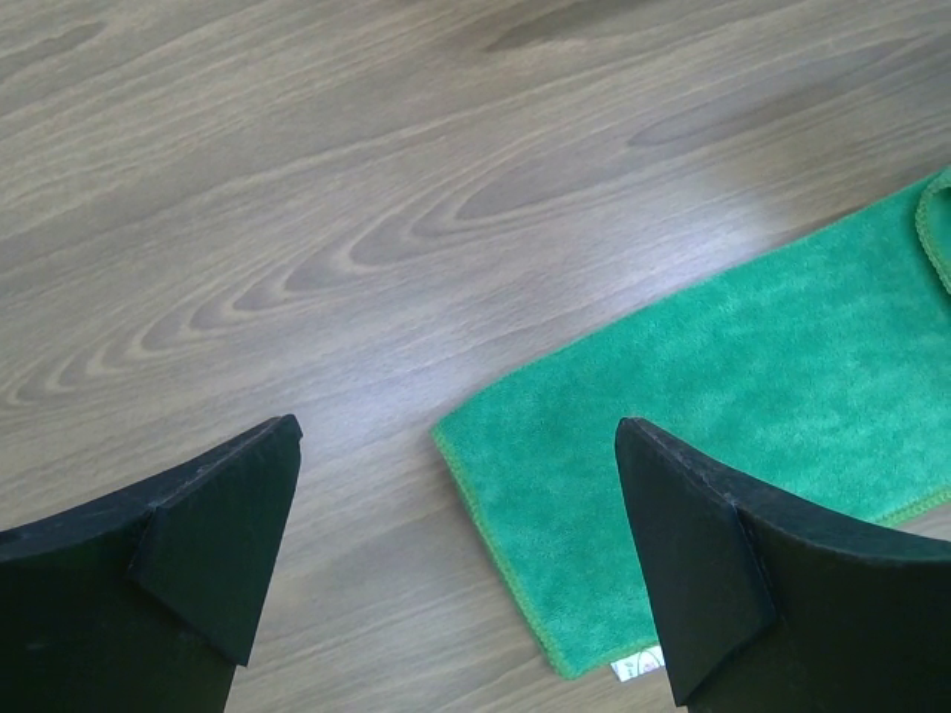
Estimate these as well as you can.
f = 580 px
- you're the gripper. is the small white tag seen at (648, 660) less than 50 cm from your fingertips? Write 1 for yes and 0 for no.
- 1
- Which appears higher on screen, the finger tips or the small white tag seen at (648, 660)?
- The finger tips
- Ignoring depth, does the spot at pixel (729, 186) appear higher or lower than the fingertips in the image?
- Higher
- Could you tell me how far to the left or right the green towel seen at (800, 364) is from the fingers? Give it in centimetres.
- Right: 16.3 cm
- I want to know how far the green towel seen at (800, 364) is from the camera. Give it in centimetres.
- Approximately 28.3 cm
